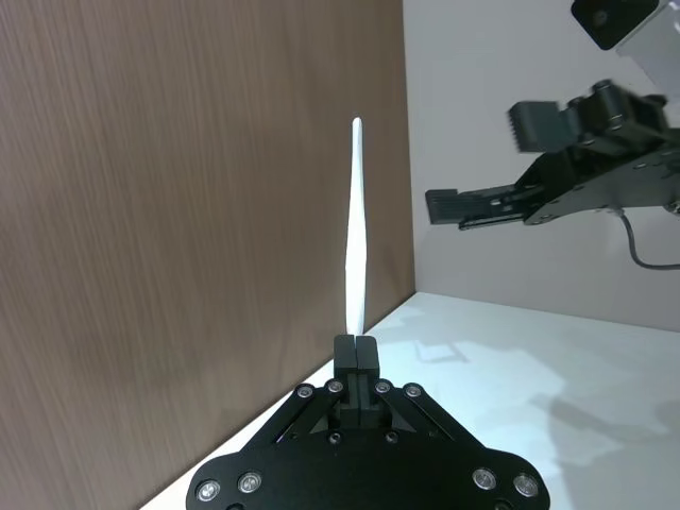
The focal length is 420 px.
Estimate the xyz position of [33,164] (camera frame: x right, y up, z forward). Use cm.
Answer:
(-23.4, 7.1, 31.7)

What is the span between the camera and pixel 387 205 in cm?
75.6

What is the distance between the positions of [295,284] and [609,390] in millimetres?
436

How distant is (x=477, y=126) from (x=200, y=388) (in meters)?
0.588

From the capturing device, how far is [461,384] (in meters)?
0.578

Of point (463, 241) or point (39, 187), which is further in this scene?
point (463, 241)

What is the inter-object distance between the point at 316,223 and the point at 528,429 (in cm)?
37.5

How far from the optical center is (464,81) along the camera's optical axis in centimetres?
69.6

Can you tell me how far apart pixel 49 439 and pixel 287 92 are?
437mm

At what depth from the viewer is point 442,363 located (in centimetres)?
62.8

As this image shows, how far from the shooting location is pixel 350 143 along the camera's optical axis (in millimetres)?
644

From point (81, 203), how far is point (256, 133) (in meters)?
0.212

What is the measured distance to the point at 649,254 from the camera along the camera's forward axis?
636 millimetres

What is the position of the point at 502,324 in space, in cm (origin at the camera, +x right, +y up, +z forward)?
(28.6, -11.9, 73.1)

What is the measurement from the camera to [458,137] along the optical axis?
28.77 inches

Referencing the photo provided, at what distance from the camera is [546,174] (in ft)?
0.695

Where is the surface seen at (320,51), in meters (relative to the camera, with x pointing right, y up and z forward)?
(-0.025, 0.277, 0.560)

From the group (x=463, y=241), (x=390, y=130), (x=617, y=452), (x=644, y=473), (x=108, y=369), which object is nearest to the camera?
(x=108, y=369)

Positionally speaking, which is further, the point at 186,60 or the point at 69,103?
the point at 186,60

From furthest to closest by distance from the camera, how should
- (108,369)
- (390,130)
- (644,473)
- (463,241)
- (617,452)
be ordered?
(463,241) → (390,130) → (617,452) → (644,473) → (108,369)

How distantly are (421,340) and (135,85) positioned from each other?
54.5cm

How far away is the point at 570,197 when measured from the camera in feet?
0.688

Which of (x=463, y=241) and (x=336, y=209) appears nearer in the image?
(x=336, y=209)
